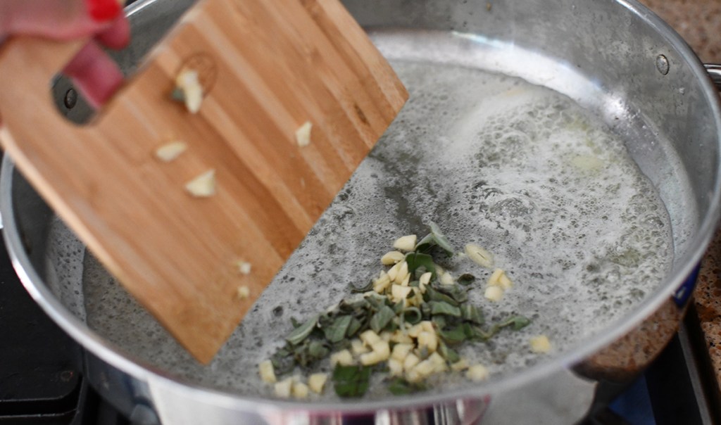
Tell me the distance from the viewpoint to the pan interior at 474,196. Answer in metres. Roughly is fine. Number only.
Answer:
0.47
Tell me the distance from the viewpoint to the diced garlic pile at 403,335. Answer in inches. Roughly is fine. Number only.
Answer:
16
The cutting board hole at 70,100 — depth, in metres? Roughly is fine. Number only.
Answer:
0.48
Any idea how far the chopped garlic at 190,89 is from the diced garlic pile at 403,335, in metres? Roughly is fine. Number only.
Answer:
0.12
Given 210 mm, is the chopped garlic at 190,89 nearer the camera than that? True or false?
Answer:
false
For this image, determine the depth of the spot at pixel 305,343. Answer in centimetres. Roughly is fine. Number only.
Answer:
41
